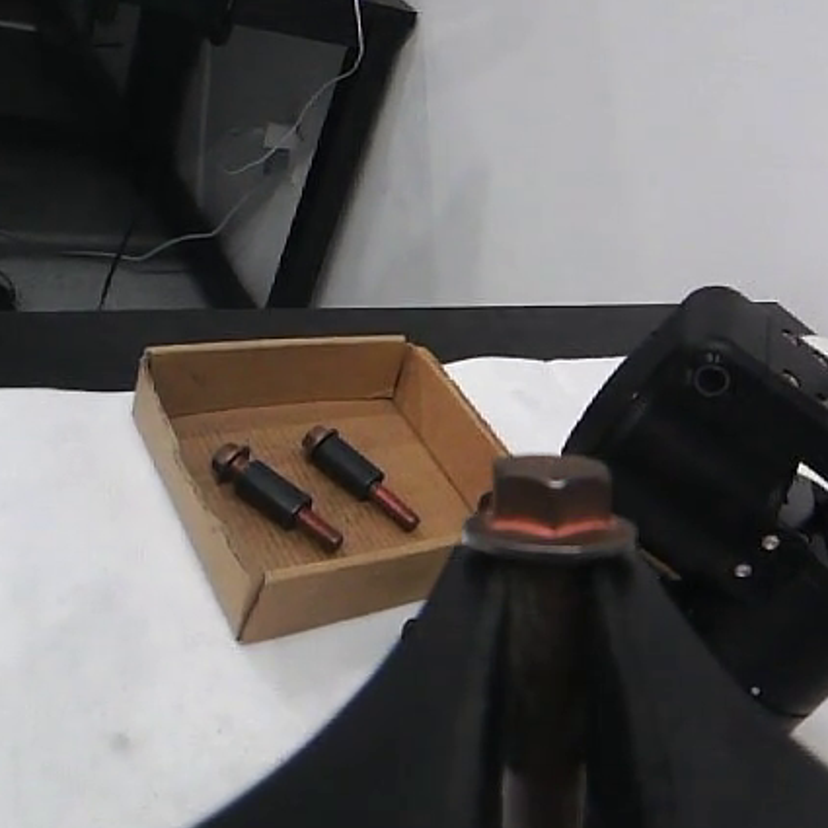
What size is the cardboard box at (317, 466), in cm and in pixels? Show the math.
Actual size: about 16.5 cm
Endpoints: (174, 503), (484, 424)
Apparent size = sqrt((484 - 174)^2 + (503 - 424)^2) = 320 px
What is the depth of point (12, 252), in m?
1.69
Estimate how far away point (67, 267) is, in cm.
170.9
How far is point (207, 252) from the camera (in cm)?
184.0
